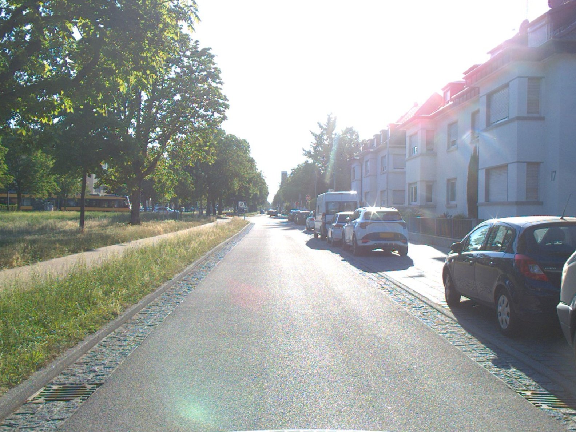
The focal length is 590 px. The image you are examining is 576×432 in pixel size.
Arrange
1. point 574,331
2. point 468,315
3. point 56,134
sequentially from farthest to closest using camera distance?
point 56,134
point 468,315
point 574,331

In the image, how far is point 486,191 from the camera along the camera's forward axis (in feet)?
83.8

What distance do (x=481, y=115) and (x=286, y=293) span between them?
18.4 m

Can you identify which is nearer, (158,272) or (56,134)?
(158,272)

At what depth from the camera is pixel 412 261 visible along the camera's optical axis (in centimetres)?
1798

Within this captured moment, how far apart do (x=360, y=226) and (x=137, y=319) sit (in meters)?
12.8

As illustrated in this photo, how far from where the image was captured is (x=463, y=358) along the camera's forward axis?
6.55 metres

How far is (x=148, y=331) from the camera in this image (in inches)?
298

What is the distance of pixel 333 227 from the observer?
25829 millimetres

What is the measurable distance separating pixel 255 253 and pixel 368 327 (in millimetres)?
12763

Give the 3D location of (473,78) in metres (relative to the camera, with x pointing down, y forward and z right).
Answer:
(-5.78, 25.92, 8.19)

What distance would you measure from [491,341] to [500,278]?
2.85ft

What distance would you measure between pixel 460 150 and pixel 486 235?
2431 centimetres

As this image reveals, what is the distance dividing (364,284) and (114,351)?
7.24m

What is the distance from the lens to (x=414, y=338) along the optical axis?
728cm

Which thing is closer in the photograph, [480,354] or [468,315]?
[480,354]

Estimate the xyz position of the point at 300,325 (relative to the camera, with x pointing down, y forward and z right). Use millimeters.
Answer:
(1417, 7954, 171)

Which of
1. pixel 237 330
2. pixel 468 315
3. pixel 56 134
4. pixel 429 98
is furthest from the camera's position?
pixel 429 98

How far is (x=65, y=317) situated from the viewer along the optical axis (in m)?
7.37

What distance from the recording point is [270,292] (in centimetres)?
1102

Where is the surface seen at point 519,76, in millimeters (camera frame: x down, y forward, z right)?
(-5047, 22263, 8771)

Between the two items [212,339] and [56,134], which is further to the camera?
[56,134]

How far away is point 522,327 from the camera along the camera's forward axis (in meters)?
7.47
